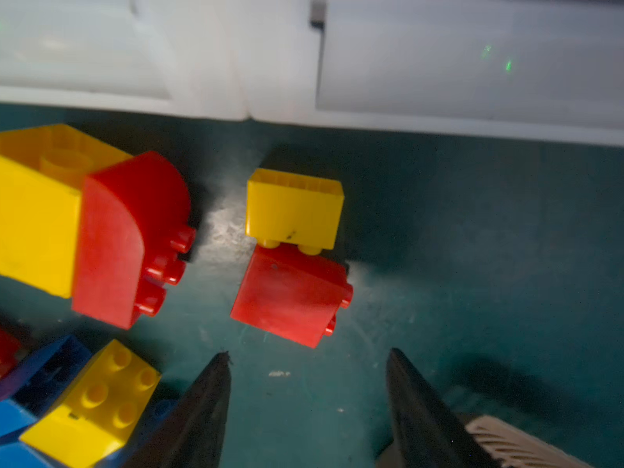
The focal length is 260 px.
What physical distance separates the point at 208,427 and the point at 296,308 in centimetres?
4.4

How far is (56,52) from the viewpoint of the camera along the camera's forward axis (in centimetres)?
5.7

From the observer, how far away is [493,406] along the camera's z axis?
153 mm

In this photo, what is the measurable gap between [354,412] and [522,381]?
0.088 meters

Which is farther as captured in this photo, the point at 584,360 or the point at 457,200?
the point at 584,360

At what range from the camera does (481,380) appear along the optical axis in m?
0.145

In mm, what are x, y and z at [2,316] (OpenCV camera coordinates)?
(-156, 39, 129)

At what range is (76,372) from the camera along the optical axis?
0.126 m

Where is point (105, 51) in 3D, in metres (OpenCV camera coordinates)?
(-0.048, -0.040, 0.057)

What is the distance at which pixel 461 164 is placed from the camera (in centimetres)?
9.7

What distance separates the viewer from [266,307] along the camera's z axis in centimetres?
10.5

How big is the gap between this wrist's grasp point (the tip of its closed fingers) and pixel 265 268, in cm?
3.6

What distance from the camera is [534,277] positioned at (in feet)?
0.385

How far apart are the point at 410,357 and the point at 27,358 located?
197 mm

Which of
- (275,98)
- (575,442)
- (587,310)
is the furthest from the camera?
(575,442)

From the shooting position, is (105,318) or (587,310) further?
(587,310)

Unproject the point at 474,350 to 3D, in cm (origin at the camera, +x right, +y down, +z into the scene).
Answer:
(8.0, 5.3, 13.6)

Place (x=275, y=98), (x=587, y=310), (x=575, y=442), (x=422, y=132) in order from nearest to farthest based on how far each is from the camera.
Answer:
(x=275, y=98)
(x=422, y=132)
(x=587, y=310)
(x=575, y=442)

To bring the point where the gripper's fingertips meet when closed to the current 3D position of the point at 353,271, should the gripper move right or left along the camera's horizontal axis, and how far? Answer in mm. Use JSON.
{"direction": "right", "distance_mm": 23}

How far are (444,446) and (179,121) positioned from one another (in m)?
0.115

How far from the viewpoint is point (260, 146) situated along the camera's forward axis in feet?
0.308

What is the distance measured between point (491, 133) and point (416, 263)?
0.053 metres

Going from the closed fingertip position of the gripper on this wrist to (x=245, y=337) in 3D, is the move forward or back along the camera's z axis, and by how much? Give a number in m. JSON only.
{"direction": "forward", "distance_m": 0.037}

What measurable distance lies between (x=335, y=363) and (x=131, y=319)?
9.7 cm

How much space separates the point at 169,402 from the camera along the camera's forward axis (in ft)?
0.485

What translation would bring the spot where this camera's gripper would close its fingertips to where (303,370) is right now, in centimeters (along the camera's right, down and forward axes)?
(0.0, 2.2, 4.6)
